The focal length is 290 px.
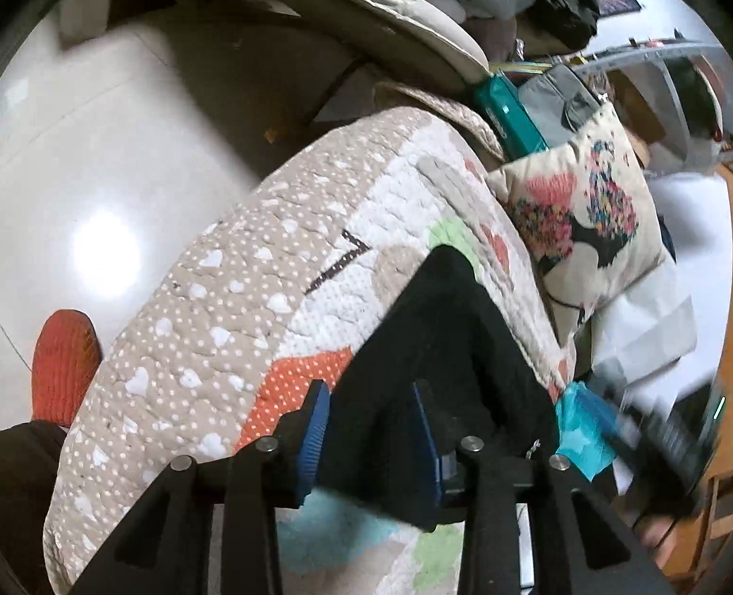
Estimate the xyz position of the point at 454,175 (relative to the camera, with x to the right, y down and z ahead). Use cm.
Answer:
(10.8, -15.3, 33.3)

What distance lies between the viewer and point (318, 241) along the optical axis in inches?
7.90

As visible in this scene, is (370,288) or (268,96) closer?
(370,288)

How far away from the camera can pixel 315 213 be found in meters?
0.211

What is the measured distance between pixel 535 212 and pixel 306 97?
2.211 feet

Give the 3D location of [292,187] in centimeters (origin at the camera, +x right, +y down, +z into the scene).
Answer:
(-6.1, -9.0, 22.4)

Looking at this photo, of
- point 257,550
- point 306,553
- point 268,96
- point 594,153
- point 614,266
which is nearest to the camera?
point 257,550

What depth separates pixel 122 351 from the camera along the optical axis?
130 millimetres

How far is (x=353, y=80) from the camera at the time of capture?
1.548ft

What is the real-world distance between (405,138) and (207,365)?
1.009ft

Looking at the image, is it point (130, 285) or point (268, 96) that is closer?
point (130, 285)

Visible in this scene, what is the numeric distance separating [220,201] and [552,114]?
0.796 m

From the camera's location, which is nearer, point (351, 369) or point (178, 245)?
point (351, 369)

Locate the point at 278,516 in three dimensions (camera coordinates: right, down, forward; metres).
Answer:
(-0.049, 0.118, 0.122)

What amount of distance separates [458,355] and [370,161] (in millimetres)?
195

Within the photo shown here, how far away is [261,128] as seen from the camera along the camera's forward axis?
0.575 metres

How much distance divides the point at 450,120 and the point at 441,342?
1.187 feet

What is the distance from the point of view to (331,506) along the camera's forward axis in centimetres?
14.2

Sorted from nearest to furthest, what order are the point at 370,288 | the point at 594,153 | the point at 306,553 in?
the point at 306,553 < the point at 370,288 < the point at 594,153

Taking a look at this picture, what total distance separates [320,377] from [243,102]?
0.699 m

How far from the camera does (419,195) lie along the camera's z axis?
0.274 metres

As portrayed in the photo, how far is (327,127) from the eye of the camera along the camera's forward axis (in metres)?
0.630

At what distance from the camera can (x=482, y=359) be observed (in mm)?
242
